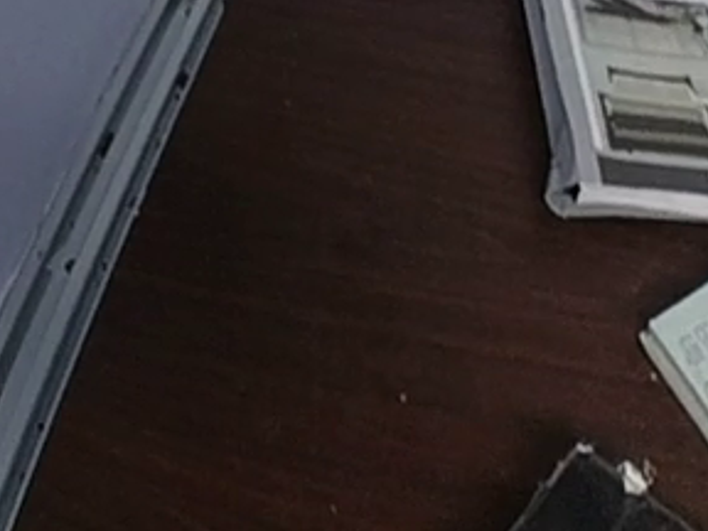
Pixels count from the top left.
- real distance point <365, 106> to point <151, 195>: 132 mm
- range point <286, 409> to point <574, 426>: 137 mm
- point <365, 106>-point <574, 426> closer to camera: point <574, 426>
